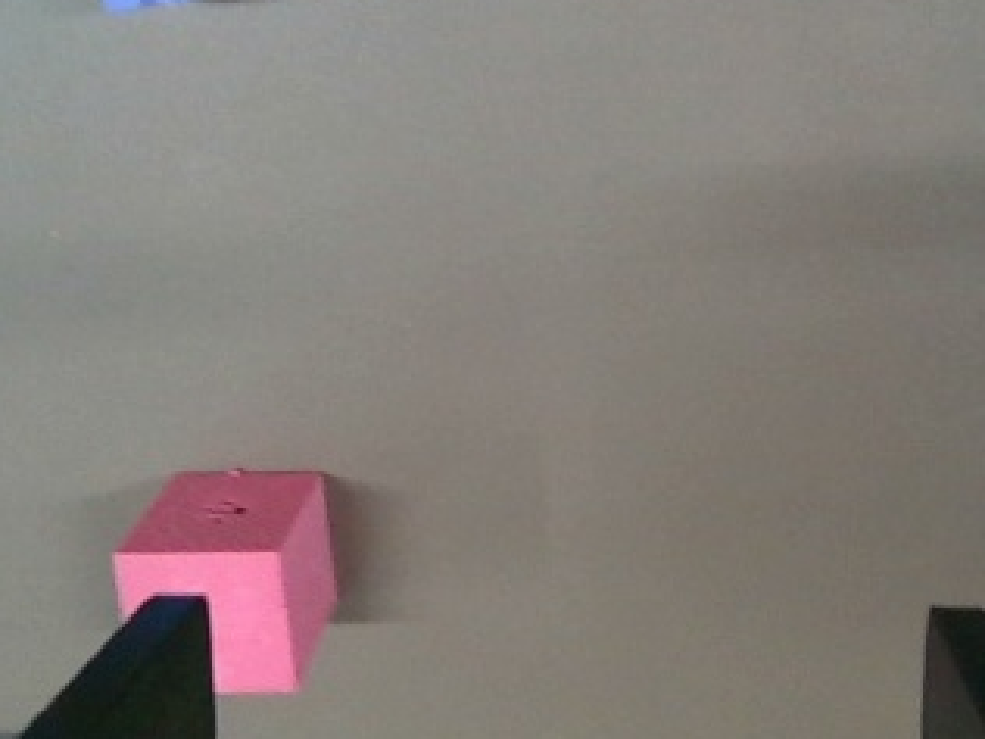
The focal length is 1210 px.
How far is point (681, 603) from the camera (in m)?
0.499
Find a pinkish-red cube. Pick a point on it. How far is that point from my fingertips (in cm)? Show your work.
Where the fingertips would meet: at (569, 673), depth ≈ 16.4 cm
Pinkish-red cube: at (238, 537), depth ≈ 43.6 cm
Forward = object depth - fingertip depth = 43.6 - 16.4 = 27.2 cm
Right of the fingertips ≈ -13.7 cm
Down from the fingertips ≈ 5.4 cm
Distance = sqrt(forward^2 + right^2 + down^2) = sqrt(27.2^2 + (-13.7)^2 + 5.4^2) = 30.9 cm
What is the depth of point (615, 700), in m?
0.512
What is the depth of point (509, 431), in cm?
47.8
